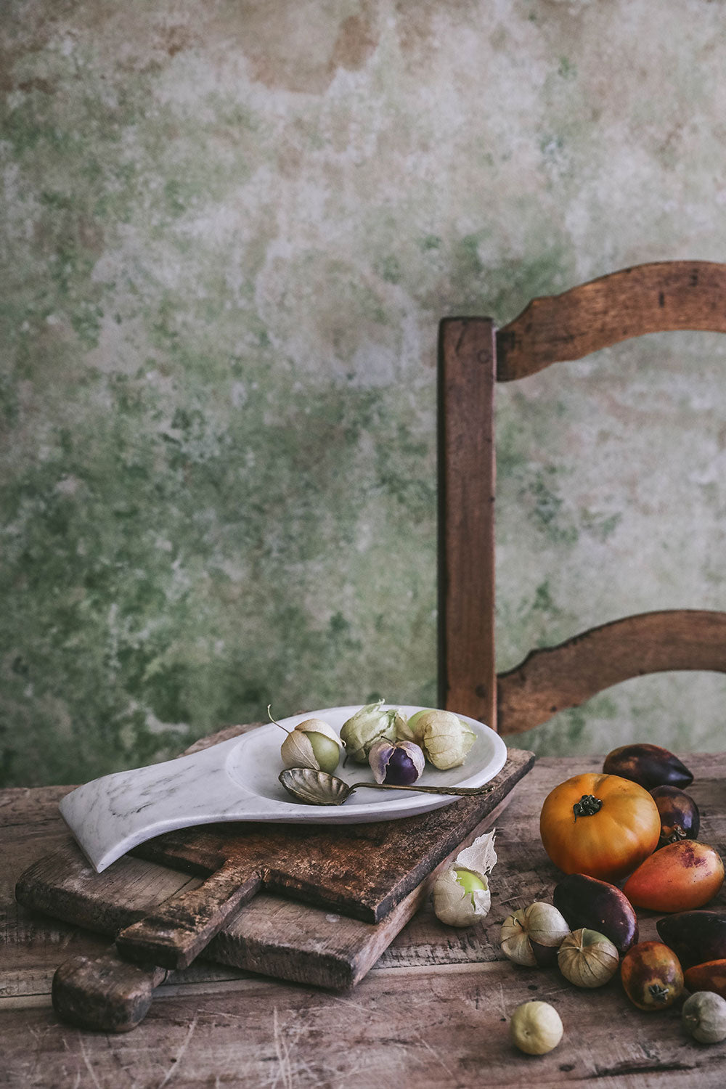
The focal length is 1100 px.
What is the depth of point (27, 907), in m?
0.706
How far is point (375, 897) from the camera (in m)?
0.658
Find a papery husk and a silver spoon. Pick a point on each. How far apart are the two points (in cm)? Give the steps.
Papery husk: pixel (458, 896), depth: about 68.5 cm
Silver spoon: pixel (341, 790), depth: about 73.0 cm
Offset across the image: about 9.3 cm
Depth offset = 73.0 - 68.5 = 4.5 cm
Straight-line distance = sqrt(offset across the image^2 + depth offset^2) = sqrt(9.3^2 + 4.5^2) = 10.3 cm
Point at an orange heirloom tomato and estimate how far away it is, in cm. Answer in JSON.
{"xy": [599, 825], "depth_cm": 71.9}
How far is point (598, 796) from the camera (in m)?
0.739
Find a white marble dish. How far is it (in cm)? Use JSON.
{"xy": [250, 788], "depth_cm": 76.3}
